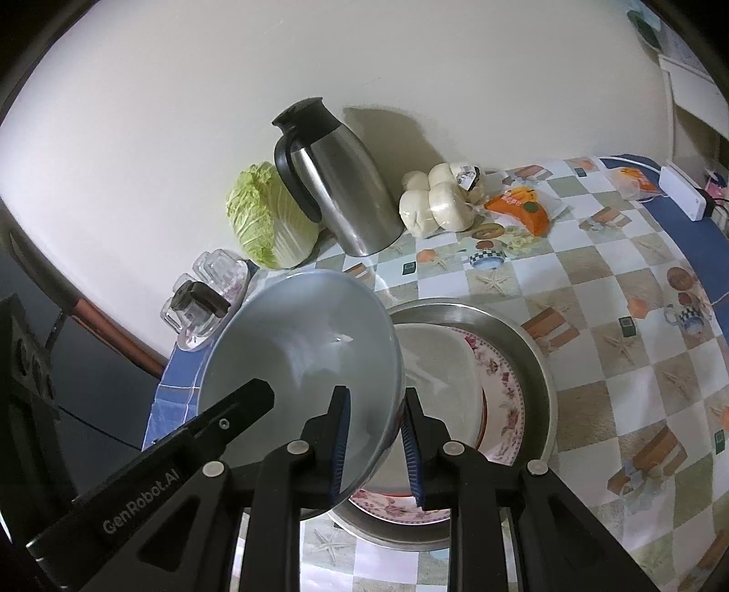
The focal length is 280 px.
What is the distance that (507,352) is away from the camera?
0.22 metres

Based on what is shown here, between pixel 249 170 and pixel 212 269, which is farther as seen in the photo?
pixel 212 269

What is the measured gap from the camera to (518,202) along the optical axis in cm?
33.4

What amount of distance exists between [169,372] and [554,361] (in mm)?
777

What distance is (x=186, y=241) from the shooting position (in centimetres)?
64.1

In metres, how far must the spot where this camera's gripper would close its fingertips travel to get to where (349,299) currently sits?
0.05

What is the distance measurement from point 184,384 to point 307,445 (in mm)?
585

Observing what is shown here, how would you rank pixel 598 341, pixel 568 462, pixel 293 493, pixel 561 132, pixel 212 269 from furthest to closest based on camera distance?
1. pixel 212 269
2. pixel 561 132
3. pixel 598 341
4. pixel 568 462
5. pixel 293 493

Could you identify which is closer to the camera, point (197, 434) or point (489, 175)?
point (197, 434)

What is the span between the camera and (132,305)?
3.016ft

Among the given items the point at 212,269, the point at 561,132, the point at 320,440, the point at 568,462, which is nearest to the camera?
the point at 320,440

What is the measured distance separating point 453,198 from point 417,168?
0.552 feet

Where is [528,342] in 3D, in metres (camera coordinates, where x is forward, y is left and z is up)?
(0.211, -0.136, -0.018)

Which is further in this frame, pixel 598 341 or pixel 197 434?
pixel 598 341

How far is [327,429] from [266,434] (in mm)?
75

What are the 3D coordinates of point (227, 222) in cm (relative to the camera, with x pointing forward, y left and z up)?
(59.6, 35.0, 24.3)

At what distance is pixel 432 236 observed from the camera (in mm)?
427

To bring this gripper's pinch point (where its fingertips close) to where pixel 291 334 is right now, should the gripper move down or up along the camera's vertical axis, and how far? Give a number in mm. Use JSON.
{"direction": "up", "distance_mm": 29}

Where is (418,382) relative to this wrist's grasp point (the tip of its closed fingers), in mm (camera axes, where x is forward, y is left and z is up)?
(27, -27, 2)

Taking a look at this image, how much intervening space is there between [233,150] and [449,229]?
17.89 inches

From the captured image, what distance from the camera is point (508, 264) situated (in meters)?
0.33

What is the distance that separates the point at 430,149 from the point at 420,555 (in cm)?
59.6

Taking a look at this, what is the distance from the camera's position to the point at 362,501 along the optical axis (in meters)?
0.20

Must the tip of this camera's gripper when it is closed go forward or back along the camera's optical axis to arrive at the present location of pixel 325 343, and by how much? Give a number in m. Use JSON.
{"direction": "forward", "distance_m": 0.025}

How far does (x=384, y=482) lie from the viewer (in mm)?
136

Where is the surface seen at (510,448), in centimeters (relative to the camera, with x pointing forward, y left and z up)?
(17.7, -10.7, -9.6)

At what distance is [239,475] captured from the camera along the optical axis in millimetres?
66
